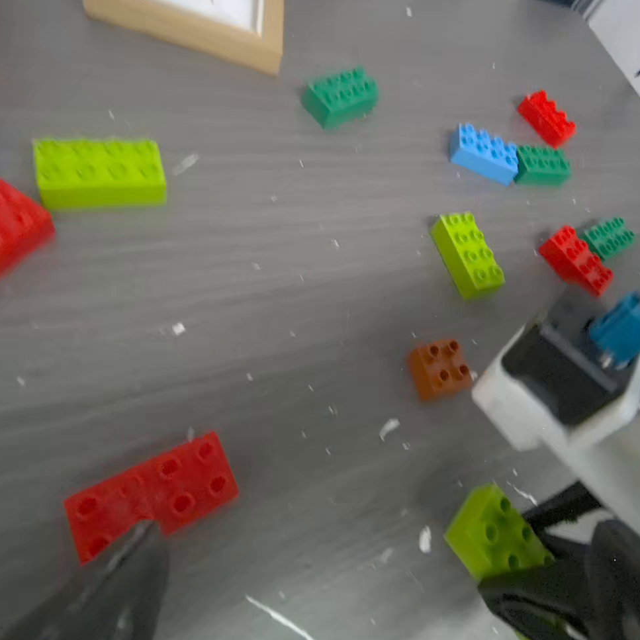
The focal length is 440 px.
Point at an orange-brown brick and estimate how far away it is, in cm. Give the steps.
Position in the image: (439, 368)
Endpoints: (412, 377), (463, 361)
Size in pixels = sqrt((463 - 412)^2 + (377 - 361)^2) = 53 px
Physical size ≈ 3.5 cm
Depth = focal length * physical size / size in pixels = 440 * 3.5 / 53 = 29.1 cm
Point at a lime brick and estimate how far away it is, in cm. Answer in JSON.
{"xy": [86, 173], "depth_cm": 25.1}
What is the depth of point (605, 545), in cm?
8.7
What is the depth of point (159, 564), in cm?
9.1
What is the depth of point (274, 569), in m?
0.213
